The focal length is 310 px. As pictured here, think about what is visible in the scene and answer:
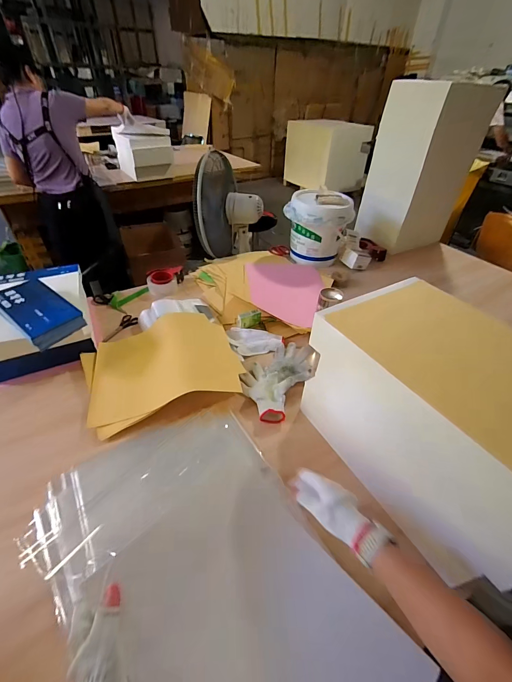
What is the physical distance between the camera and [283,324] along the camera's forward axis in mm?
984

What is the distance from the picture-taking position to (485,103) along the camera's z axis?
46.01 inches

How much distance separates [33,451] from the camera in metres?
0.708

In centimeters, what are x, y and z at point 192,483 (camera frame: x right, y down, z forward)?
(-12.7, 28.2, 60.8)

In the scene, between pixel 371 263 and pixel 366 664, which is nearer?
pixel 366 664

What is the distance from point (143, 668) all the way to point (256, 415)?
0.448 meters

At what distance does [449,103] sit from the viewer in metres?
1.133

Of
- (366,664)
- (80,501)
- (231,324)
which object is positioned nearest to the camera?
(366,664)

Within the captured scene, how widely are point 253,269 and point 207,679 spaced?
3.569 ft

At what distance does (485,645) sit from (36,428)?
884 millimetres

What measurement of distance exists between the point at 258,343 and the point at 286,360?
101mm

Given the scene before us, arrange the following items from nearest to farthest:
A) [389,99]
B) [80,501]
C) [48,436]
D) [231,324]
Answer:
[80,501] < [48,436] < [231,324] < [389,99]

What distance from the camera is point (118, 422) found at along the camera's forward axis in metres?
0.708

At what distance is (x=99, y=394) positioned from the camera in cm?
74.6

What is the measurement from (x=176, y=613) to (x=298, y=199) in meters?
1.291

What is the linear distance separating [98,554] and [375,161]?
1.648m

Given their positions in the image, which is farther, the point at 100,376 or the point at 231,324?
the point at 231,324

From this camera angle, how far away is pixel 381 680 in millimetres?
412

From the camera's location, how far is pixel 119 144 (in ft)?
6.923

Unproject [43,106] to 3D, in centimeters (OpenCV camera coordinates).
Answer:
(-99.7, -110.1, 144.1)

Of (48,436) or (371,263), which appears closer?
(48,436)

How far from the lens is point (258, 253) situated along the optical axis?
4.375 feet

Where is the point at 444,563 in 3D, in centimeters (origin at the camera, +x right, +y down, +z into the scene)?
(30.5, 36.0, 49.6)
